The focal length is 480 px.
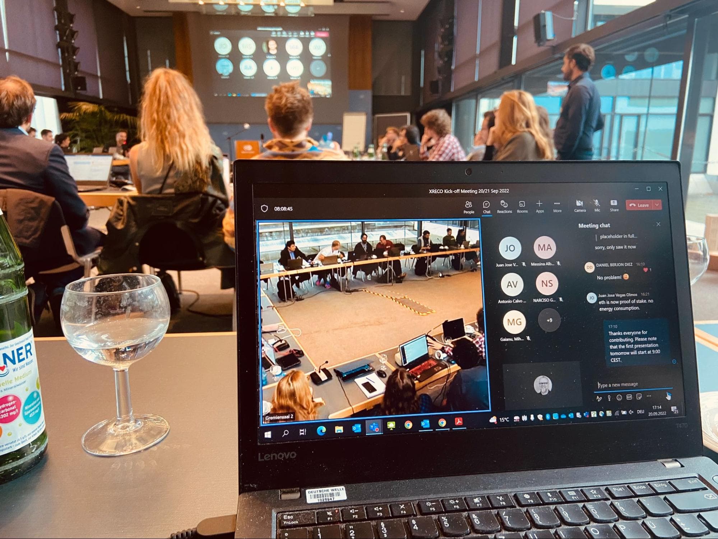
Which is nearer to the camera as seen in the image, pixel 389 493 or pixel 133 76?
pixel 389 493

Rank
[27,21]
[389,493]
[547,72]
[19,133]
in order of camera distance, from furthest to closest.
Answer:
[547,72]
[27,21]
[19,133]
[389,493]

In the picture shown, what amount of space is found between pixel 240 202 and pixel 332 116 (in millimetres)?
8035

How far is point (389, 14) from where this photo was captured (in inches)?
319

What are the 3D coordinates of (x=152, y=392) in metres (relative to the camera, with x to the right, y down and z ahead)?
(-0.26, 0.16, 0.61)

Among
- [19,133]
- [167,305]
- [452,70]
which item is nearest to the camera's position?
[167,305]

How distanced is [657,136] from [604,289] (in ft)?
9.91

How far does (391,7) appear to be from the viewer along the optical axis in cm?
782

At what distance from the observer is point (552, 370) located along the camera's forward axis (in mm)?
469

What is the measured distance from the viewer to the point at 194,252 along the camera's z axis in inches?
87.7

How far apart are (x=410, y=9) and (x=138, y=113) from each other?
6.91 meters

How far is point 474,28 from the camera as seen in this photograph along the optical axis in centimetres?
602

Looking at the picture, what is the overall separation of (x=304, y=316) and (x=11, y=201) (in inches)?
70.6

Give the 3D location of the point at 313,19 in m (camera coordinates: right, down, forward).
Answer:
(-0.72, -3.99, 7.62)

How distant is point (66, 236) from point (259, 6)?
526 cm

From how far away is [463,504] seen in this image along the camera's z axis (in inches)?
15.8

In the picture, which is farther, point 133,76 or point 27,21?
point 133,76

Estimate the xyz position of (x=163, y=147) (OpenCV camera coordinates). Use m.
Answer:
(-0.87, -0.54, 2.12)

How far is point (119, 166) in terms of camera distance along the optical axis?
11.4ft

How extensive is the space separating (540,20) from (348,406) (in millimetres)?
4172

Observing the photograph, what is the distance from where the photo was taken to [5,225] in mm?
508

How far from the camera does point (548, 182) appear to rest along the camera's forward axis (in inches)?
19.5

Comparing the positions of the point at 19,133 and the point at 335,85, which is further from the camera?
the point at 335,85
